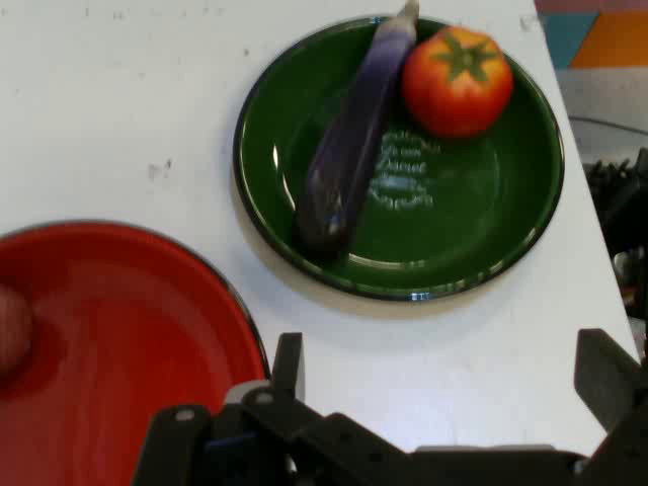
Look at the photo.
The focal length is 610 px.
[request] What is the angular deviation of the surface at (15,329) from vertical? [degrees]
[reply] 18 degrees.
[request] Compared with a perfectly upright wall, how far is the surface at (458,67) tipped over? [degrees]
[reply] 81 degrees.
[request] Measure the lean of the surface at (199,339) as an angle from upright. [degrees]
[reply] 68 degrees.
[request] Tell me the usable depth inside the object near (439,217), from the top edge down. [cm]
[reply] 3.0 cm.
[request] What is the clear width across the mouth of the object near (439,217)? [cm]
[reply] 21.1 cm.
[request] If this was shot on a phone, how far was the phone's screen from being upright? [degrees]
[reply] 65 degrees.
